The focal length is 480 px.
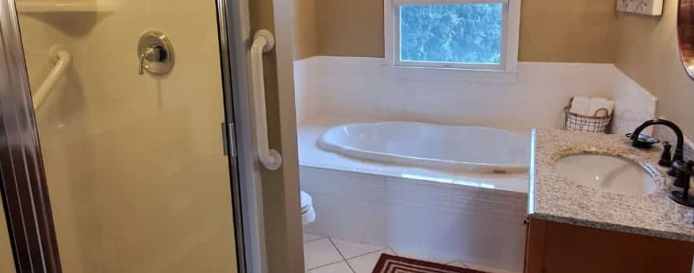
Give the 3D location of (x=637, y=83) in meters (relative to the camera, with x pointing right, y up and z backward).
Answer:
(1.50, 0.27, -2.37)

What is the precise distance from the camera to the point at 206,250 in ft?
6.13

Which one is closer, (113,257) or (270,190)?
(270,190)

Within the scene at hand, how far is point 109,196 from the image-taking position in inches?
79.2

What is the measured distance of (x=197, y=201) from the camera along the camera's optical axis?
183 centimetres

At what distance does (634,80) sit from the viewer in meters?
2.44

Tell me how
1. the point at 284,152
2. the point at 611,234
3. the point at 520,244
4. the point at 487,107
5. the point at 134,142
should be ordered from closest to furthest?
1. the point at 611,234
2. the point at 284,152
3. the point at 134,142
4. the point at 520,244
5. the point at 487,107

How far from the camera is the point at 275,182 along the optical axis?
162cm

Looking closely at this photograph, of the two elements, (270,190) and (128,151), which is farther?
(128,151)

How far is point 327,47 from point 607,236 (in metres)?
2.73

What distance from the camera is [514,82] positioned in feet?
10.5

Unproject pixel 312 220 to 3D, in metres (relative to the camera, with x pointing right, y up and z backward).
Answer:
(-0.16, -0.40, -2.31)

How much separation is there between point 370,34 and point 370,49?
0.36 feet

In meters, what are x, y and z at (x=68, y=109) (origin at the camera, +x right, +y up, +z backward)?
(-1.03, 0.10, -1.83)

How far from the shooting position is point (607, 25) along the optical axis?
2908mm

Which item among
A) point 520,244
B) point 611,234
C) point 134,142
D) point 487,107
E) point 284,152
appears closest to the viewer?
point 611,234

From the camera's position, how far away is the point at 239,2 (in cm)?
142

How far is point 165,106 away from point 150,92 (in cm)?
8

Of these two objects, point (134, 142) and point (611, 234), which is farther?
point (134, 142)

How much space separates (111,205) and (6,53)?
0.92 meters

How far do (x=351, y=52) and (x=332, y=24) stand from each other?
0.25 m

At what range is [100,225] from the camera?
2.02 meters

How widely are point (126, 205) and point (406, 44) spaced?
2180 millimetres
